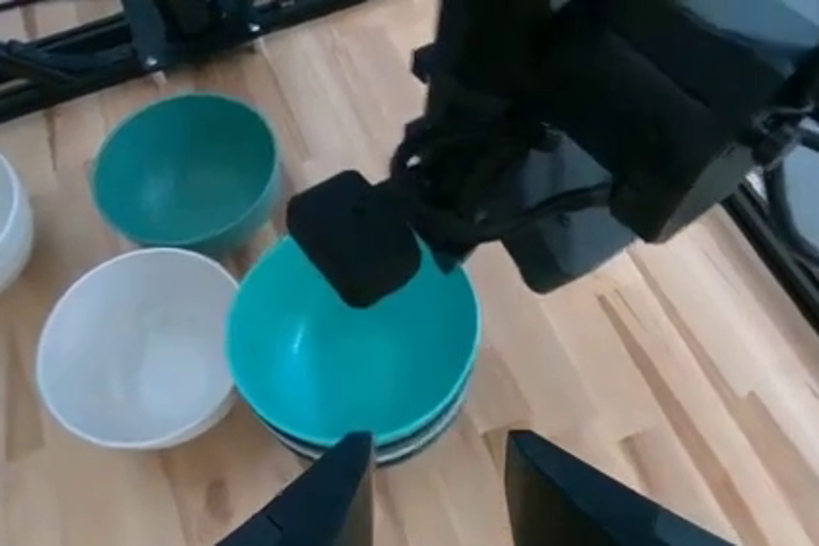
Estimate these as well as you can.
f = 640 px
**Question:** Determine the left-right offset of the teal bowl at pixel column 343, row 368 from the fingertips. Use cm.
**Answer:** 3.9 to the left

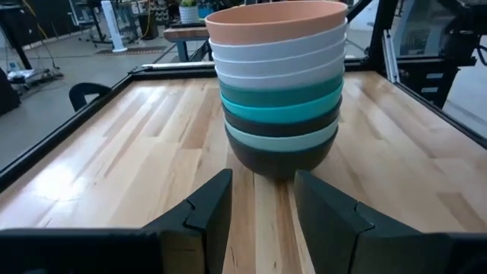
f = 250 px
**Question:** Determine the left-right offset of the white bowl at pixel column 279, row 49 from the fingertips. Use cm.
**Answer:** 2.0 to the right

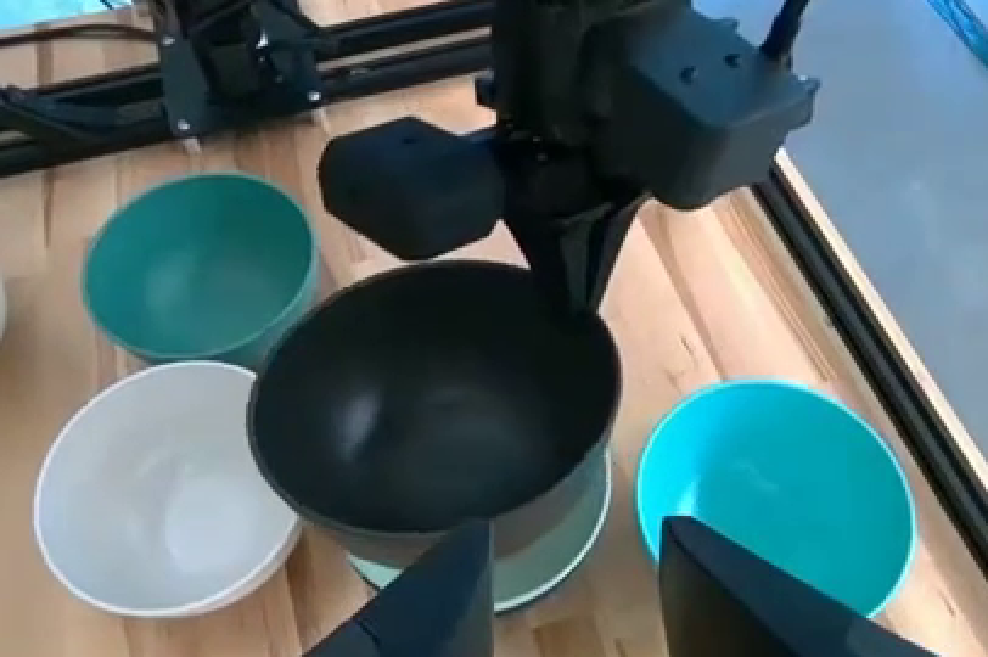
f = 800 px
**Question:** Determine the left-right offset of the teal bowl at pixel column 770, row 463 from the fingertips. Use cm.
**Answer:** 14.9 to the right

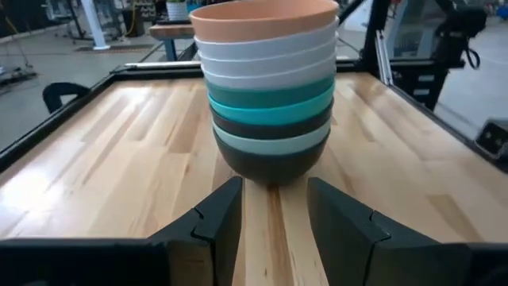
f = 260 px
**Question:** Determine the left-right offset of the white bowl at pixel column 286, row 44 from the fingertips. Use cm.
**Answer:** 1.6 to the right

